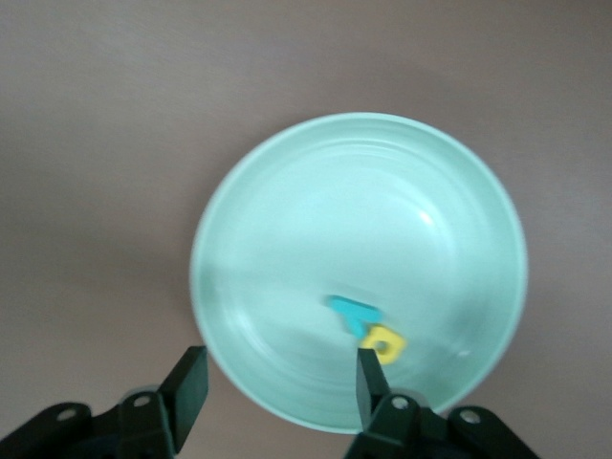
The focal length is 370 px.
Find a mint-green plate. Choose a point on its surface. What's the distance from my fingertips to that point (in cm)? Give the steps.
Where the fingertips would meet: at (284, 365), depth ≈ 16.4 cm
Mint-green plate: at (366, 207), depth ≈ 23.4 cm
Forward = object depth - fingertip depth = 23.4 - 16.4 = 7.0 cm
Right of the fingertips ≈ 4.8 cm
Down from the fingertips ≈ -7.4 cm
Total distance = √(forward² + right² + down²) = √(7.0² + 4.8² + (-7.4)²) = 11.3 cm
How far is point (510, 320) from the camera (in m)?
0.227
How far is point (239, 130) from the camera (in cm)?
23.2
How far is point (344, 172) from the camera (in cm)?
23.0
